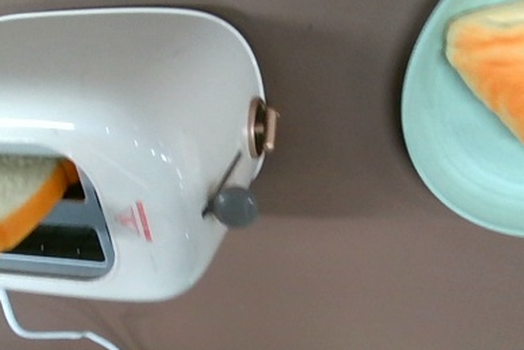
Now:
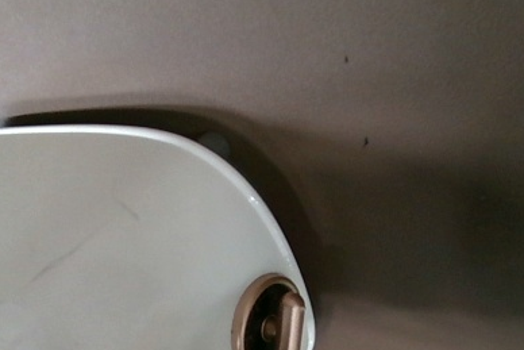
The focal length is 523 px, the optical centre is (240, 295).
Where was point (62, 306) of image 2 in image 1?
[188, 73]
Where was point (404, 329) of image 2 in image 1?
[311, 155]
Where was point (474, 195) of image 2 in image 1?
[359, 57]
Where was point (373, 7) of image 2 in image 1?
out of view
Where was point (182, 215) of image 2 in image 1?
[225, 51]
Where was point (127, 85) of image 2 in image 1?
out of view
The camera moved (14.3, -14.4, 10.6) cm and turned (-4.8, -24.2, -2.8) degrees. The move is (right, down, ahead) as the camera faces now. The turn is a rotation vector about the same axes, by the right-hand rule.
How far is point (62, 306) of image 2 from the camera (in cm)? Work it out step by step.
In image 1: (188, 73)
Lens distortion: small
Corrected for the turn = (188, 73) rotated by (4.8, 24.2, 2.8) degrees = (432, 8)
Shift in x = 432 - 62 = 370 px
Pixels from centre = 432 - 240 = 192 px
Depth = (focal length · move right - pixels from centre · move ahead) / shift = (523 · 14.3 - 192 · 10.6) / 370 = (7478.9 - 2035.2) / 370 = 5443.7 / 370 = 14.7 cm
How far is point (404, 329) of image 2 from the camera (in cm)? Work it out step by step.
In image 1: (311, 155)
Lens distortion: small
Corrected for the turn = (311, 155) rotated by (4.8, 24.2, 2.8) degrees = (583, 88)
Shift in y = 88 - 329 = -241 px
Pixels from centre = 88 - 295 = -207 px
Depth = (focal length · move down - pixels from centre · move ahead) / shift = (523 · (-14.4) - (-207) · 10.6) / (-241) = (-7531.2 - (-2194.2)) / (-241) = -5337 / (-241) = 22.1 cm
